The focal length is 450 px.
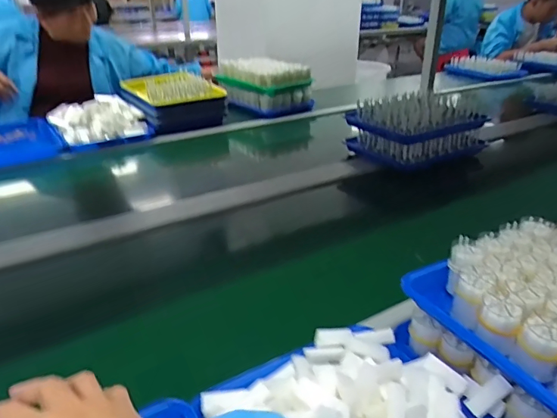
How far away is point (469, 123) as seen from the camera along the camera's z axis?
1092 millimetres

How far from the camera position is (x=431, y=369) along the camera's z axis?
0.447 m

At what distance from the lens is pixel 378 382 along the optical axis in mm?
421

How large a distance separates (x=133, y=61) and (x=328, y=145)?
73.9 cm

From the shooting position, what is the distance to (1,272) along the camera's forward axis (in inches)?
56.60

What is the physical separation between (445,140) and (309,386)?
2.789 feet

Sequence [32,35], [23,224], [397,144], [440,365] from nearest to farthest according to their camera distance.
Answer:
[440,365]
[397,144]
[32,35]
[23,224]

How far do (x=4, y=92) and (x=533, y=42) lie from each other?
7.510ft

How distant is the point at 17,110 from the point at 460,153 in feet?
4.132

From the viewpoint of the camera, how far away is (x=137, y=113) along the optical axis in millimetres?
1284

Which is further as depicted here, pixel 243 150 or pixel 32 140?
pixel 243 150

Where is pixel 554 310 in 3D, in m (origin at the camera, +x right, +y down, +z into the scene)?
(0.260, 0.096, 0.422)

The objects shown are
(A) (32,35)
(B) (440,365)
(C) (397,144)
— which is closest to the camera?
(B) (440,365)

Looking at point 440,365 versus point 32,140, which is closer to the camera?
point 440,365

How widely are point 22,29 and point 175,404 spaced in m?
1.343

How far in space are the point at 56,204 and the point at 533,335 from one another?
1.557 m

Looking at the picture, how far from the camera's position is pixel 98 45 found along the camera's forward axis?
1489 mm

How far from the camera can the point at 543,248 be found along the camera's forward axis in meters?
0.516

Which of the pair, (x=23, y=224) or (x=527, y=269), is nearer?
(x=527, y=269)

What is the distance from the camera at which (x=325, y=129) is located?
5.101 feet

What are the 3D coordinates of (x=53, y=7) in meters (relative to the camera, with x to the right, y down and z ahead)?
(-0.643, -0.576, 1.281)

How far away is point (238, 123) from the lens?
54.79 inches

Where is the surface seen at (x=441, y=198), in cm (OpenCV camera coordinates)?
(40.6, -2.5, 111.7)
